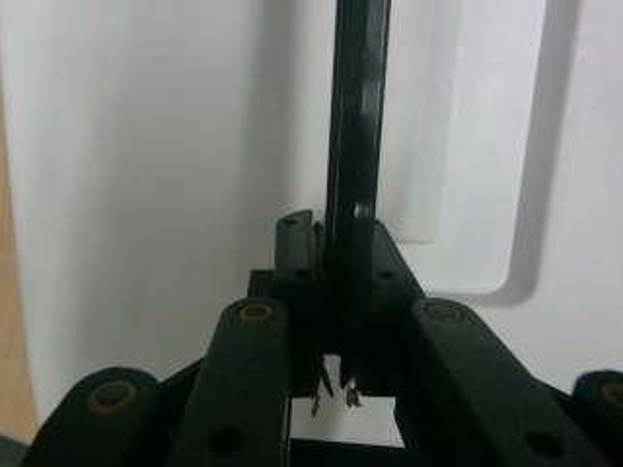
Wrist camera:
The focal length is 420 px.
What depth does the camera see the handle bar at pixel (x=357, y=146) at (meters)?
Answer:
0.076 meters.
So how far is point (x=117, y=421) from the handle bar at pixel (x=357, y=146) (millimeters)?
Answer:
56 millimeters.
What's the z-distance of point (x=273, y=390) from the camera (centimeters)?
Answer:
5.7 centimeters.
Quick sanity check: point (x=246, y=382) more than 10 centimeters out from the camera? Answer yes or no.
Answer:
No.
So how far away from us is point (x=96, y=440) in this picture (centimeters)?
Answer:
4.9 centimeters.
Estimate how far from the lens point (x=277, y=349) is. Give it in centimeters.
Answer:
6.6 centimeters.
